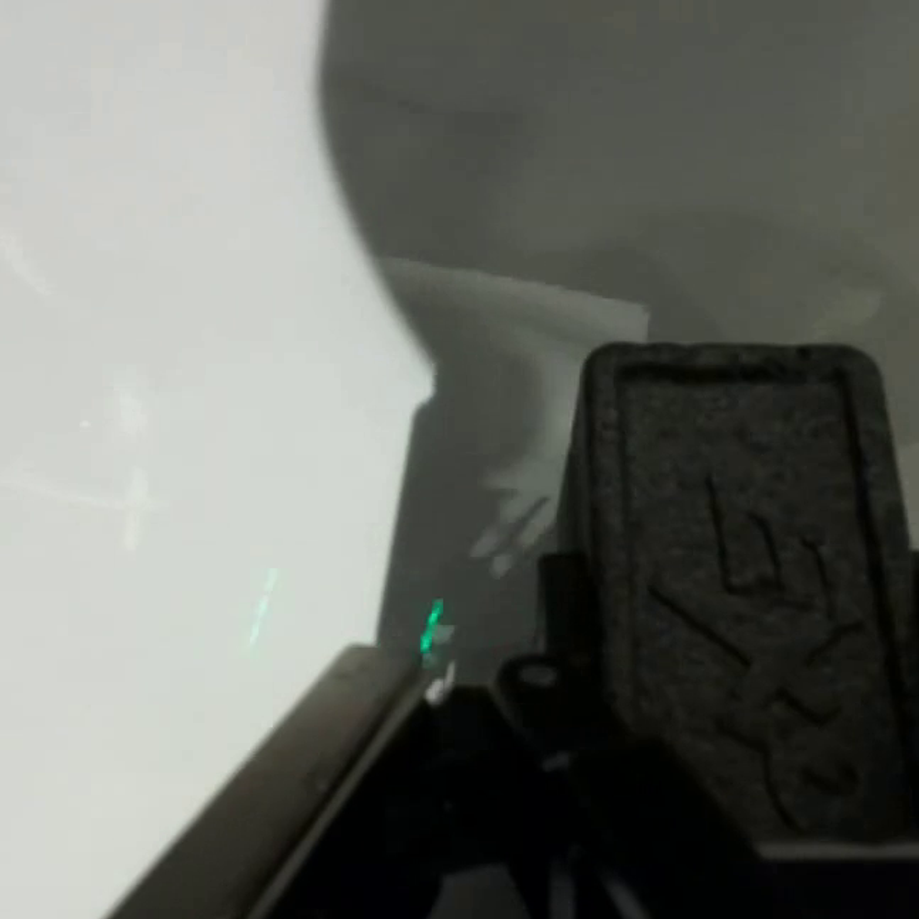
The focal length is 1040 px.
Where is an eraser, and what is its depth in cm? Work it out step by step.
Position in the image: (747, 469)
Endpoints: (597, 597), (909, 585)
Size in the image = √((909 − 597)² + (597 − 585)²) = 312 px
Physical size ≈ 4.4 cm
Distance from the camera = focal length × physical size / size in the image = 1040 × 4.4 / 312 = 14.7 cm
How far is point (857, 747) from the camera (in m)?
0.138
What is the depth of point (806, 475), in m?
0.157
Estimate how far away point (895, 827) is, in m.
0.135
